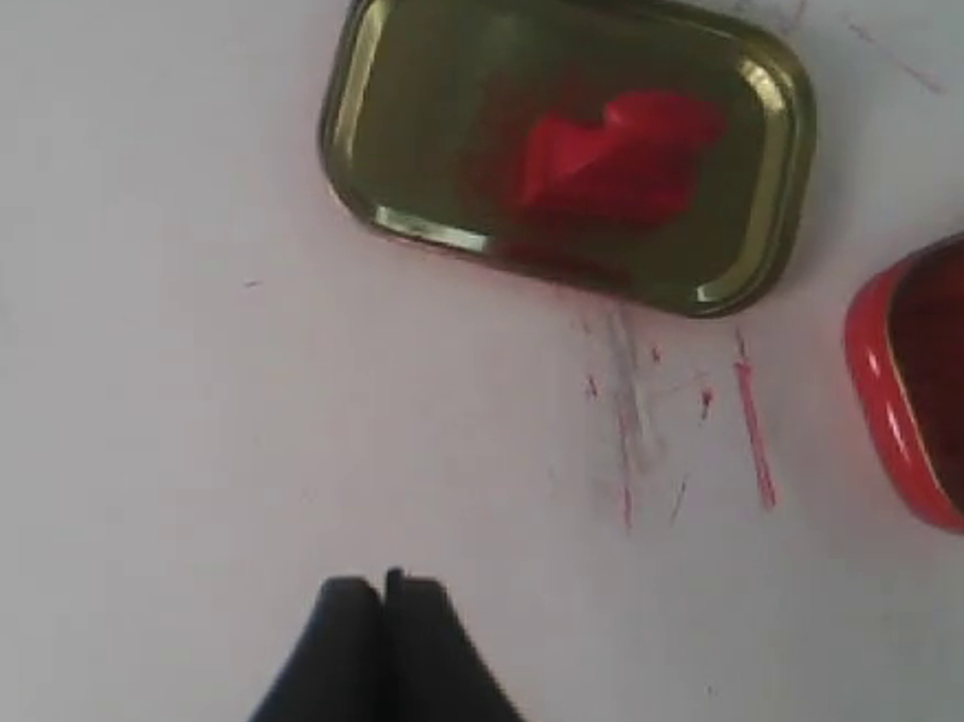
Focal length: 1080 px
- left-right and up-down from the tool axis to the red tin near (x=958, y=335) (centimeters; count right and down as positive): [16.2, 2.5]
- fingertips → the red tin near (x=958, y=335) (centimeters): 24.7
